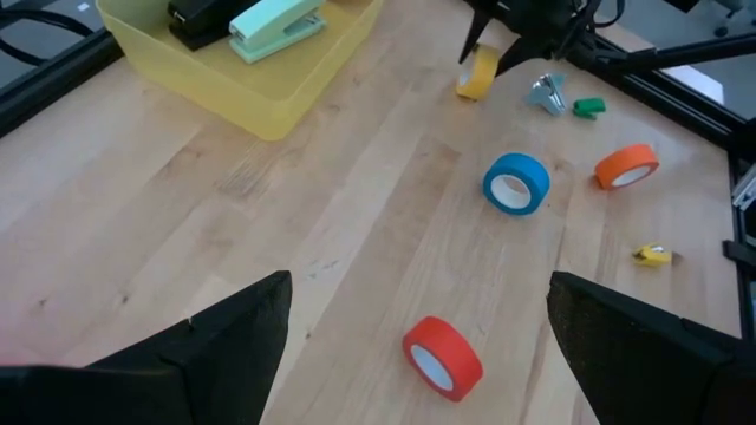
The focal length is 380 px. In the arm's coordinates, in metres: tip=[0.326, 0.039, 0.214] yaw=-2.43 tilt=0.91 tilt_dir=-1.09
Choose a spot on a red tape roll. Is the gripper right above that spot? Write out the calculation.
Red tape roll: at (440, 353)
Where the gripper would land: (313, 380)
Gap right in the picture ≈ 0.080 m
Gap up in the picture ≈ 0.013 m
Picture right, in the arm's axes = (cos(yaw), sin(yaw)) = (cos(-2.43), sin(-2.43)) = (-0.757, -0.653)
Picture up, in the arm's axes = (-sin(yaw), cos(yaw)) = (0.653, -0.757)
Move = gap right * picture right + gap up * picture up = 0.080 * (-0.757, -0.653) + 0.013 * (0.653, -0.757) = (-0.052, -0.062) m
Goal = tip + move = (0.326, 0.039) + (-0.052, -0.062) = (0.274, -0.023) m
Length of the move = sqrt((-0.052)^2 + (-0.062)^2) = 0.081 m
Lined up (within 0.02 m)? 0.081 >= 0.02, so no
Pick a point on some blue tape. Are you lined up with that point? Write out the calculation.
Blue tape: at (517, 165)
Where the gripper would land: (313, 380)
Gap right in the picture ≈ 0.172 m
Gap up in the picture ≈ 0.192 m
Picture right, in the arm's axes = (cos(yaw), sin(yaw)) = (cos(-2.43), sin(-2.43)) = (-0.757, -0.653)
Picture up, in the arm's axes = (-sin(yaw), cos(yaw)) = (0.653, -0.757)
Move = gap right * picture right + gap up * picture up = 0.172 * (-0.757, -0.653) + 0.192 * (0.653, -0.757) = (-0.005, -0.258) m
Goal = tip + move = (0.326, 0.039) + (-0.005, -0.258) = (0.321, -0.219) m
Length of the move = sqrt((-0.005)^2 + (-0.258)^2) = 0.258 m
Lined up (within 0.02 m)? 0.258 >= 0.02, so no
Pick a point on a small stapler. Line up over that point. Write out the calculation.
Small stapler: at (277, 23)
Where the gripper would land: (313, 380)
Gap right in the picture ≈ -0.076 m
Gap up in the picture ≈ 0.343 m
Picture right, in the arm's axes = (cos(yaw), sin(yaw)) = (cos(-2.43), sin(-2.43)) = (-0.757, -0.653)
Picture up, in the arm's axes = (-sin(yaw), cos(yaw)) = (0.653, -0.757)
Move = gap right * picture right + gap up * picture up = -0.076 * (-0.757, -0.653) + 0.343 * (0.653, -0.757) = (0.282, -0.210) m
Goal = tip + move = (0.326, 0.039) + (0.282, -0.210) = (0.608, -0.171) m
Length of the move = sqrt(0.282^2 + (-0.210)^2) = 0.352 m
Lined up already (within 0.02 m)? 0.352 >= 0.02, so no
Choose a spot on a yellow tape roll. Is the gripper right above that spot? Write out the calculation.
Yellow tape roll: at (476, 78)
Where the gripper would land: (313, 380)
Gap right in the picture ≈ 0.155 m
Gap up in the picture ≈ 0.328 m
Picture right, in the arm's axes = (cos(yaw), sin(yaw)) = (cos(-2.43), sin(-2.43)) = (-0.757, -0.653)
Picture up, in the arm's axes = (-sin(yaw), cos(yaw)) = (0.653, -0.757)
Move = gap right * picture right + gap up * picture up = 0.155 * (-0.757, -0.653) + 0.328 * (0.653, -0.757) = (0.097, -0.350) m
Goal = tip + move = (0.326, 0.039) + (0.097, -0.350) = (0.423, -0.311) m
Length of the move = sqrt(0.097^2 + (-0.350)^2) = 0.363 m
Lined up (within 0.02 m)? 0.363 >= 0.02, so no
